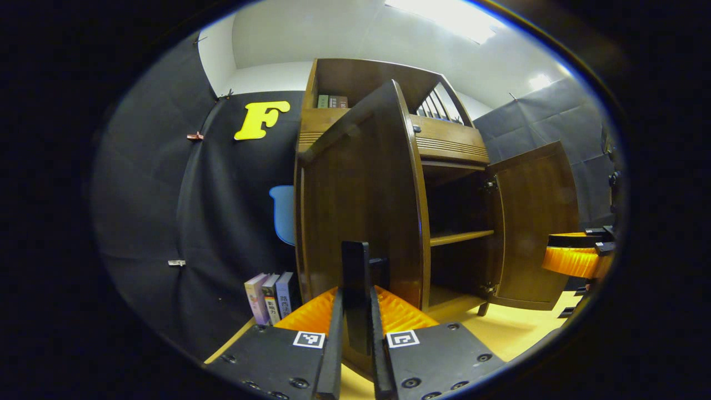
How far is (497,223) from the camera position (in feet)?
1.314

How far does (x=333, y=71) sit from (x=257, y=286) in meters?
0.954

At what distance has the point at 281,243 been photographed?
28.40 inches

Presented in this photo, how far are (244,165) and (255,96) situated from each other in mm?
558

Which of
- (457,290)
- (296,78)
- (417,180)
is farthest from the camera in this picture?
(296,78)

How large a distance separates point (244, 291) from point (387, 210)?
86.1 cm

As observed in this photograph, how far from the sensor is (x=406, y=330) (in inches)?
2.52

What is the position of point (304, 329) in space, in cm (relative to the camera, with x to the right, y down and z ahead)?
(-2.6, 7.6, 6.9)

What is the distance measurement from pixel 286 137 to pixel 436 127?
27.64 inches

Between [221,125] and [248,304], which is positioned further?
[221,125]

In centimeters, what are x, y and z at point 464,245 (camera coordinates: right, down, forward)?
(41.5, 18.3, 55.9)

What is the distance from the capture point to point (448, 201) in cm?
66.9

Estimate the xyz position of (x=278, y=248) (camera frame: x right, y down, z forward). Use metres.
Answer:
(-0.335, 0.231, 0.712)

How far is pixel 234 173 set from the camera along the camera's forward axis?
0.703 metres

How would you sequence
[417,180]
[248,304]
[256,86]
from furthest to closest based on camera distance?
[256,86], [248,304], [417,180]

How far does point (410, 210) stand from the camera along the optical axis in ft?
0.427

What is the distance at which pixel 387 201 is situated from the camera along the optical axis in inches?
5.91

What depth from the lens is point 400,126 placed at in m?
0.140

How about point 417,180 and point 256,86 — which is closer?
point 417,180

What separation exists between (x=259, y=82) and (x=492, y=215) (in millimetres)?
1562

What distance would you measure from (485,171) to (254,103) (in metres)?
1.208

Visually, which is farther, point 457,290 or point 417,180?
point 457,290

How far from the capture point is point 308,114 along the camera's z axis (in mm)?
381
